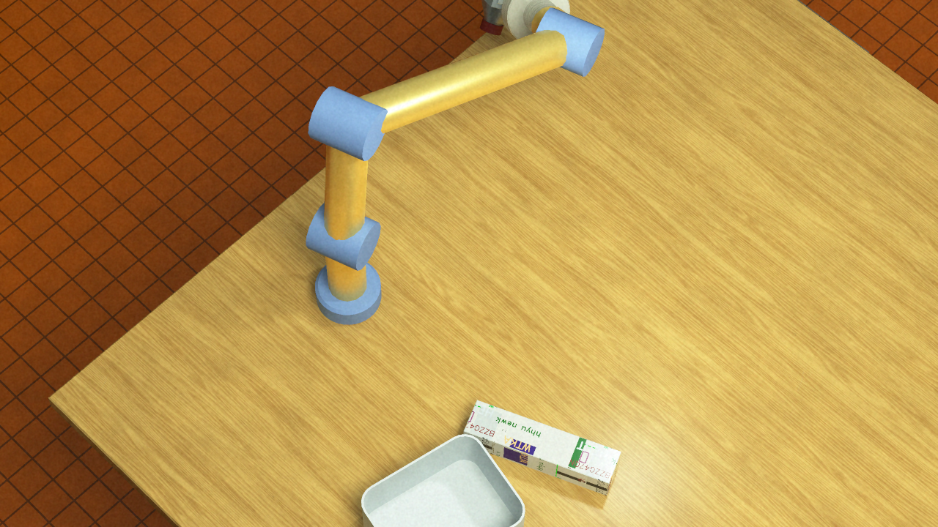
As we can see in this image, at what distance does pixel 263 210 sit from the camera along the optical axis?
367.3 cm

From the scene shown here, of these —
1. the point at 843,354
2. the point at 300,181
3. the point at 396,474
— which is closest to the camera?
the point at 396,474

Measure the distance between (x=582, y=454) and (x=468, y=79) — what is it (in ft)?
1.581

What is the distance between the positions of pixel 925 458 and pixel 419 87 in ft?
2.587

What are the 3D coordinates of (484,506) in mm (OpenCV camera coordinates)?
(18, 298, 2467)

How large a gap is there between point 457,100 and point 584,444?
17.88 inches

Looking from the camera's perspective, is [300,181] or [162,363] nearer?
[162,363]

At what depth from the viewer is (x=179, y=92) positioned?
149.44 inches

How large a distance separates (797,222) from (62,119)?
1.633 meters

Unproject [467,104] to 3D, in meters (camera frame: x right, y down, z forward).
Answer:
(-0.003, -0.218, 2.756)

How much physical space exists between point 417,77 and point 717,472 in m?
0.621

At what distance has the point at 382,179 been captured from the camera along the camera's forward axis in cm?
269.6

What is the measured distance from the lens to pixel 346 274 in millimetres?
2505

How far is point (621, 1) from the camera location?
2.843 meters

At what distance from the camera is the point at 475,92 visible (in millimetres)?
2376

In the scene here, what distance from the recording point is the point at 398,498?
2471 mm

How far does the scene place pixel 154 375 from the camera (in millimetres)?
2552

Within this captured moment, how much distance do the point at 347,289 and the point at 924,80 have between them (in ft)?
5.526

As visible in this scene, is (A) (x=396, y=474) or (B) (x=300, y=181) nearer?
(A) (x=396, y=474)

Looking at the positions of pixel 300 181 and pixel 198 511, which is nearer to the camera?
pixel 198 511

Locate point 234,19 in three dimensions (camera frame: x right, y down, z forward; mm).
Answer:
(-451, -471, 3879)

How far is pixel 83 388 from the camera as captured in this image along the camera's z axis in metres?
2.542

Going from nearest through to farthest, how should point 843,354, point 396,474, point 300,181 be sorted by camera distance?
point 396,474 < point 843,354 < point 300,181
